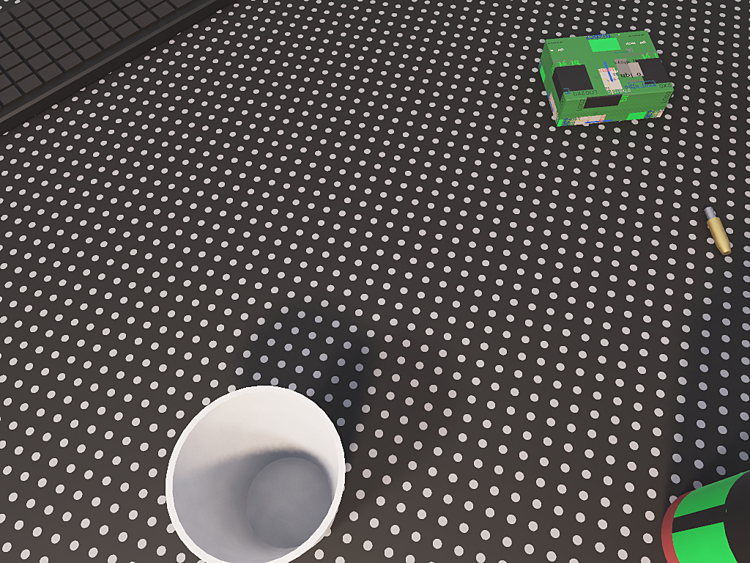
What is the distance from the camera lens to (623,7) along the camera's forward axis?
53.8 centimetres

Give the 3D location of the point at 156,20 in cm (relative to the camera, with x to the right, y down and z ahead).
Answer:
(-19.7, -23.5, 52.7)

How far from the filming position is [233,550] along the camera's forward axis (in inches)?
10.86

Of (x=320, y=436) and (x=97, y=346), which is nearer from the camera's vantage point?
(x=320, y=436)

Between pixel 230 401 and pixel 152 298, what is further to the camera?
pixel 152 298

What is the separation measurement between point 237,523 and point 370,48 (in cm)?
40.4

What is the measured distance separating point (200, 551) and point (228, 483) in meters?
0.072

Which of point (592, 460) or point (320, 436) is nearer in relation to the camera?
point (320, 436)

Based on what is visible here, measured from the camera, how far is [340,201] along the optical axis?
446 mm

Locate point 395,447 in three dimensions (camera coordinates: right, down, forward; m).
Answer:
(0.013, 0.102, 0.358)

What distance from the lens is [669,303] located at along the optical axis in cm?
39.7

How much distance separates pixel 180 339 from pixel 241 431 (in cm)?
11.7

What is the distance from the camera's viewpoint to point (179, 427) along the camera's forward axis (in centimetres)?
36.9

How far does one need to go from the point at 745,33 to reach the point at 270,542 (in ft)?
1.852

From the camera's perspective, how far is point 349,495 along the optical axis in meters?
0.346

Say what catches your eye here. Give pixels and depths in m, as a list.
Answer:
- box (604, 78): 0.457 m

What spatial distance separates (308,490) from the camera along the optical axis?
34.4cm

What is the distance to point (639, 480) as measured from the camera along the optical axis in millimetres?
344
